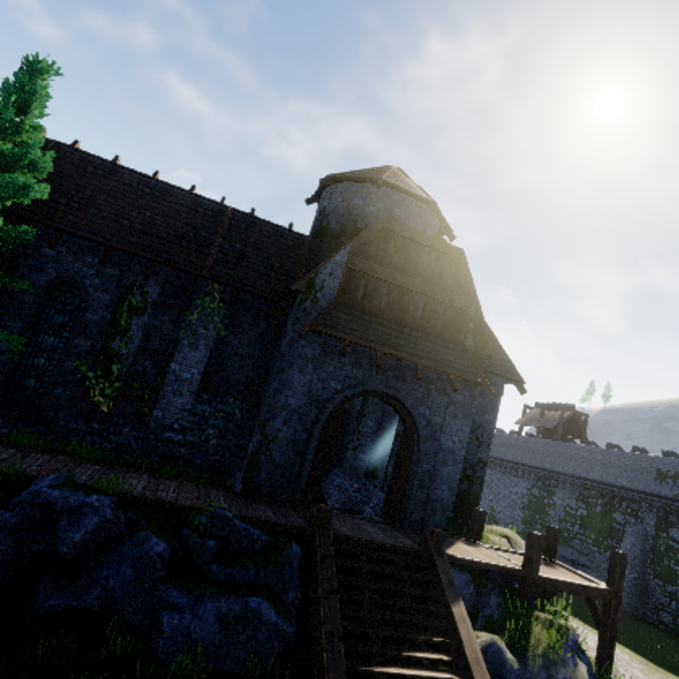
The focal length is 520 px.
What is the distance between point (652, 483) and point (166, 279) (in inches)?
1331

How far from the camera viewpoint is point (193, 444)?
17087mm

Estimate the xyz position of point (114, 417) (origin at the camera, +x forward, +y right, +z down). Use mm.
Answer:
(16806, -6624, 2280)

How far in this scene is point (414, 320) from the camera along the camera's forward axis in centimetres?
1626

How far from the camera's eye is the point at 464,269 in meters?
16.9

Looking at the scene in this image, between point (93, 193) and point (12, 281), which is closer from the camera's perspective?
point (12, 281)

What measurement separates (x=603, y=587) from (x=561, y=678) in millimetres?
4391

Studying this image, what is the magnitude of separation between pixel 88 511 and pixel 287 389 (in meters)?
6.09

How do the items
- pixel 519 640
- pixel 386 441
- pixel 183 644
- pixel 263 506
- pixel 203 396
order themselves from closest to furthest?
1. pixel 183 644
2. pixel 519 640
3. pixel 263 506
4. pixel 203 396
5. pixel 386 441

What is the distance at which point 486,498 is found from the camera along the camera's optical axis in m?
53.2

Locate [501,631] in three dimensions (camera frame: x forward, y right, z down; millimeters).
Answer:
(12086, 3837, 6762)

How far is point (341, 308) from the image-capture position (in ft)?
50.9

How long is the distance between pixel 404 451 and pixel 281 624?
27.1ft

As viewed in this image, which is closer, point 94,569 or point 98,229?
point 94,569

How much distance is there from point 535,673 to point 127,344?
45.7 feet

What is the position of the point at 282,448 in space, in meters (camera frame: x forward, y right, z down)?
(14.93, -1.46, 2.97)

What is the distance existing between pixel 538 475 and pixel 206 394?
38130mm

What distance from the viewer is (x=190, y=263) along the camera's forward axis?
17.3m

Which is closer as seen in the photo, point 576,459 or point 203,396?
point 203,396

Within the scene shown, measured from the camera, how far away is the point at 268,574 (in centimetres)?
1043

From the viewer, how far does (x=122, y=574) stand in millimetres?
9713

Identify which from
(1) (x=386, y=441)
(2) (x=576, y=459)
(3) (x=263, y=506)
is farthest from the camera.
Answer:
(2) (x=576, y=459)

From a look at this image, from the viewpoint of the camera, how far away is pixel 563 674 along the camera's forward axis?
36.2ft
